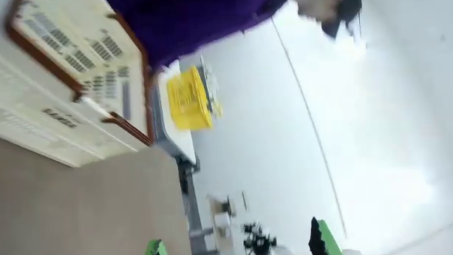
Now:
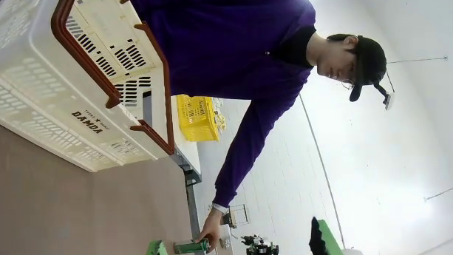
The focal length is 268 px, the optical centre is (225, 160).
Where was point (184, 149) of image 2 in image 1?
[176, 139]
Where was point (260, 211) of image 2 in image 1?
[259, 197]
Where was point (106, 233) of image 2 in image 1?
[92, 229]
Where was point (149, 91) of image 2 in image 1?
[128, 81]
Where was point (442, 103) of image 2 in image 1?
[440, 86]
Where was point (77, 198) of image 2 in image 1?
[58, 195]
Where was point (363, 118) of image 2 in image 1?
[361, 102]
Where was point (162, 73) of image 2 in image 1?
[141, 62]
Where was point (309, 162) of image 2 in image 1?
[307, 147]
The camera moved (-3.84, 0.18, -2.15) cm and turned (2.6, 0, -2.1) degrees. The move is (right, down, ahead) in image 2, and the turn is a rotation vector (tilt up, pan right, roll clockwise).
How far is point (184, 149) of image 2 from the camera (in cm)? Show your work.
Match in image 1: (176, 139)
Lens distortion: small
Corrected for the turn = (176, 139) rotated by (-2.6, 0, 2.1) degrees = (177, 149)
Disparity in x = 177 - 184 = -7 px, too small to triangulate
Depth ~ 156.2 cm
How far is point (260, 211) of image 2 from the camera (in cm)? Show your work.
Match in image 1: (259, 197)
Lens distortion: small
Corrected for the turn = (259, 197) rotated by (-2.6, 0, 2.1) degrees = (258, 211)
Disparity in x = 258 - 260 = -2 px, too small to triangulate
Depth ~ 422.4 cm
